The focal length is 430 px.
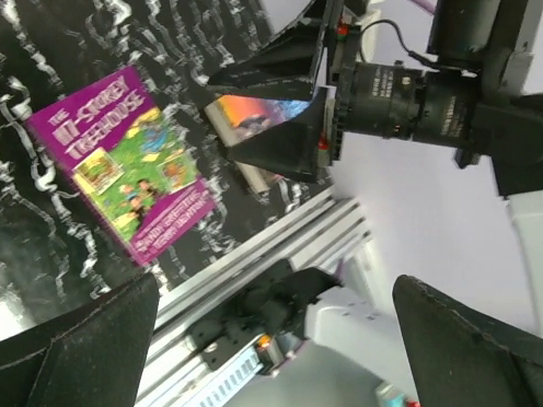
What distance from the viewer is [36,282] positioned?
44.4cm

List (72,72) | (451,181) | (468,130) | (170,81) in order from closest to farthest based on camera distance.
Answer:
(468,130) → (72,72) → (170,81) → (451,181)

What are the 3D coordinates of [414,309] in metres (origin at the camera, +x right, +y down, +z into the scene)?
(0.044, 0.033, 0.128)

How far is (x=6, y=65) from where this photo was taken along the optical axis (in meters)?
0.461

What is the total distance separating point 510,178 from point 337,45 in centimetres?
16.0

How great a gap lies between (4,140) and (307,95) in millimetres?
336

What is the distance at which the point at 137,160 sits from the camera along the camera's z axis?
1.670 feet

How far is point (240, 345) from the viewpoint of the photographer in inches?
22.82

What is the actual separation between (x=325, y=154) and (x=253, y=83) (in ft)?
0.286

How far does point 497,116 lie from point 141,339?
10.53 inches

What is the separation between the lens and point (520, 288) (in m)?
0.651

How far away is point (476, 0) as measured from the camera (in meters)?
0.293

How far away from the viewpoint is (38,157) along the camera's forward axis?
1.531 feet

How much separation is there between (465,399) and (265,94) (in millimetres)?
249

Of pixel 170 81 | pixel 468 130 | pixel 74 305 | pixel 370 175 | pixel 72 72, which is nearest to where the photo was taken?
pixel 468 130

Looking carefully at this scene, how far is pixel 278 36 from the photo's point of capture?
1.042 ft

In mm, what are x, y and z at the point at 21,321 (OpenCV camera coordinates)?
(-253, 119, 429)

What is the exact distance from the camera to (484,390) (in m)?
0.083

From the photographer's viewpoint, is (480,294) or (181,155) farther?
(480,294)

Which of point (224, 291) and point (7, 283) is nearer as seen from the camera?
point (7, 283)

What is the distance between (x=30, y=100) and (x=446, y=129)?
42.2 centimetres

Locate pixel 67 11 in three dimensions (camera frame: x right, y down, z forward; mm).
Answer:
(-236, -222, 512)

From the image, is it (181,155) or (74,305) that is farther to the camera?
(181,155)
